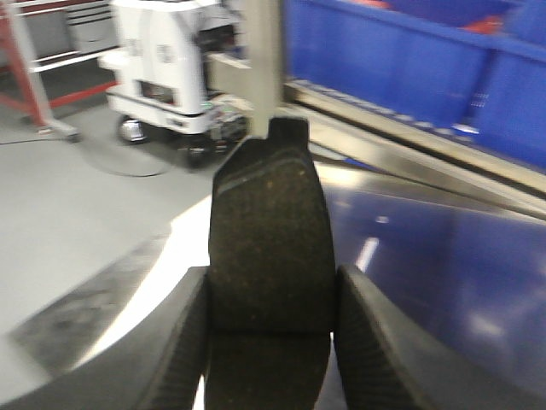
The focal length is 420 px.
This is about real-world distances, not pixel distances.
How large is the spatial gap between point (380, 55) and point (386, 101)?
0.281ft

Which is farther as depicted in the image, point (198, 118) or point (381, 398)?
point (198, 118)

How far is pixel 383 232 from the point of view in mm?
529

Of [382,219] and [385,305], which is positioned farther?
[382,219]

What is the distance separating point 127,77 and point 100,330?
7.032ft

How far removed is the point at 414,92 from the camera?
752mm

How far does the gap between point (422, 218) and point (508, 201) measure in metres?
0.140

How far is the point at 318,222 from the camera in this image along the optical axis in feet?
0.381

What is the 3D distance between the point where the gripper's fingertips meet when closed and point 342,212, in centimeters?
49.5

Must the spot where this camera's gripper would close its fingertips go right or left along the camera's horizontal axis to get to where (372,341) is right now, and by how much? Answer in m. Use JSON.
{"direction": "right", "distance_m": 0.020}

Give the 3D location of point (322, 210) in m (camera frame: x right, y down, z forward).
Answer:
(0.014, 0.005, 0.116)

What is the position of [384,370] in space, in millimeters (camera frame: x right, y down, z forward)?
(20, 31, 74)

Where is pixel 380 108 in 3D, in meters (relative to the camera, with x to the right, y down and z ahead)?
(0.204, -0.157, 0.792)

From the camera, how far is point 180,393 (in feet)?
0.268

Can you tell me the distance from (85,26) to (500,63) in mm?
2841

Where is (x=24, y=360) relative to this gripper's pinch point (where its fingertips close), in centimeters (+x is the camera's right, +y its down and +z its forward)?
(-23.0, 12.7, 27.4)

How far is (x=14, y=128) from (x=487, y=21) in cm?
297.9

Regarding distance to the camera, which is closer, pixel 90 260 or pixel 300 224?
pixel 300 224

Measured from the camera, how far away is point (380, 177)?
2.253 ft

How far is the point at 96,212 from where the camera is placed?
2051mm

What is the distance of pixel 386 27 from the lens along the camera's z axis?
71.1cm

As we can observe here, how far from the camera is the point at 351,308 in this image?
0.102 m

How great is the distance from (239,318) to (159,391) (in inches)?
2.04

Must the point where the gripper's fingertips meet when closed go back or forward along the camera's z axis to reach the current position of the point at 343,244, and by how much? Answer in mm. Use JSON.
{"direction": "forward", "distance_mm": 388}

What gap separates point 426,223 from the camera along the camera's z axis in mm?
556

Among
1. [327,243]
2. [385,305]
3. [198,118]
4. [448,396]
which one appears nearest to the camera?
[448,396]

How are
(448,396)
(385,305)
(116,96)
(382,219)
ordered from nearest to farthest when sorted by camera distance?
1. (448,396)
2. (385,305)
3. (382,219)
4. (116,96)
